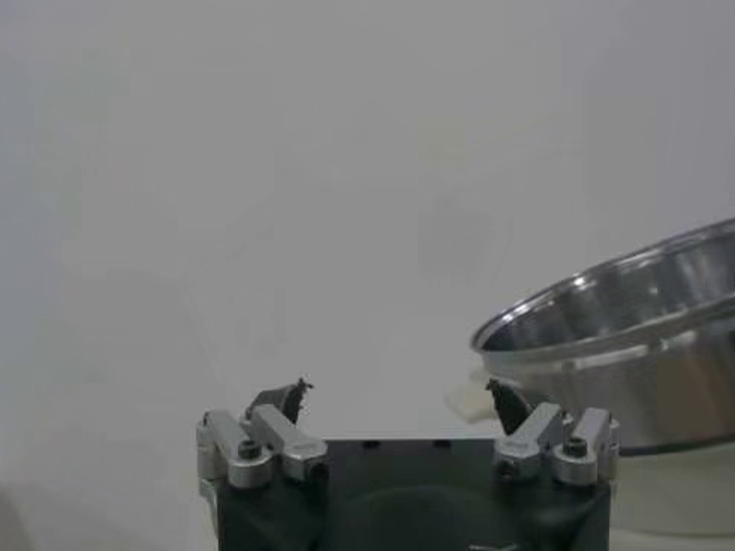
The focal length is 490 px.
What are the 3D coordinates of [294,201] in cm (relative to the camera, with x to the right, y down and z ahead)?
(-10.0, -10.1, 67.4)

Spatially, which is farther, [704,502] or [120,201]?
[120,201]

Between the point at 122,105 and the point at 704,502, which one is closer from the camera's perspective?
the point at 704,502

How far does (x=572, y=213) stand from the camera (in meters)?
0.686

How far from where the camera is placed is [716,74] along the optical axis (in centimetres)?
69.4

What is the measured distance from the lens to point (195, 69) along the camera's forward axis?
0.663m

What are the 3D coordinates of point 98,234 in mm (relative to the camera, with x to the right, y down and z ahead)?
(-365, -56, 668)

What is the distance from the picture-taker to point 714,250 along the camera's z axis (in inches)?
17.59

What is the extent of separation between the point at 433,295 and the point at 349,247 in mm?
133

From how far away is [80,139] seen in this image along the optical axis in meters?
0.661

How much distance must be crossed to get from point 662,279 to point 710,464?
0.250m

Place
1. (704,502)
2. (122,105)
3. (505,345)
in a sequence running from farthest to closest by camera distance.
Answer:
(122,105)
(505,345)
(704,502)

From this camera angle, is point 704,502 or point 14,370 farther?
point 14,370

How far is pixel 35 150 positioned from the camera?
2.165ft

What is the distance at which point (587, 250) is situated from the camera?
687mm

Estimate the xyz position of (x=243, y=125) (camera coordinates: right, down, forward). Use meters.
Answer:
(-0.168, -0.204, 0.668)

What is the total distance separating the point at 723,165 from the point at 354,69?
0.543 m

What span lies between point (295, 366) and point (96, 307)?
0.283 meters

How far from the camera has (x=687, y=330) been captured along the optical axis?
0.855ft

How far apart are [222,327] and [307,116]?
31.1 centimetres

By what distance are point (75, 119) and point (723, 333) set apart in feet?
2.450

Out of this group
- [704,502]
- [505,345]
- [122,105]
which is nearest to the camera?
[704,502]

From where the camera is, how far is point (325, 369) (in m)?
0.683
